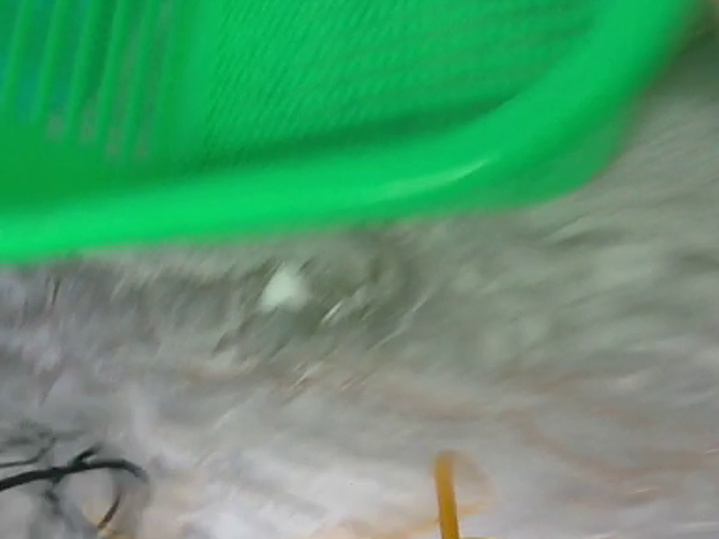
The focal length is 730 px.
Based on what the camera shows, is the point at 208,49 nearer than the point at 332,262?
No

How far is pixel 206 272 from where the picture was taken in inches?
12.46

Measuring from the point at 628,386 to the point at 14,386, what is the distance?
28.2cm

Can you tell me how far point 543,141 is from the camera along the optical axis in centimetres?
14.7

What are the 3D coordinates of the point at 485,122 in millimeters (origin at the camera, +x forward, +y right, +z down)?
(154, 27, -31)

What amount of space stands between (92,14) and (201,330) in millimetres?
138

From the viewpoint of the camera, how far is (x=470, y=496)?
0.23 meters

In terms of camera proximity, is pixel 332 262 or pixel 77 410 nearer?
pixel 332 262

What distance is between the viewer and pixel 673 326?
0.21 metres

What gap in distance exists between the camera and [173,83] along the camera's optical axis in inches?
13.42

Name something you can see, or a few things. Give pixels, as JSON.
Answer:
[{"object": "yellow-orange wire", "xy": [446, 511]}]

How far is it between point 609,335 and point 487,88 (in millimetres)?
103

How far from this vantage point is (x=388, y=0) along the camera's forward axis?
0.30 metres

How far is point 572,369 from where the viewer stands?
0.22 metres

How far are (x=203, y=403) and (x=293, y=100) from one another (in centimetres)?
13.0

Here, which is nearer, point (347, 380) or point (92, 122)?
point (347, 380)

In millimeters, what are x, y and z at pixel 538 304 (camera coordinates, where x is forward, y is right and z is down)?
(236, 59, 11)

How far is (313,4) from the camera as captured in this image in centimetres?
32.5
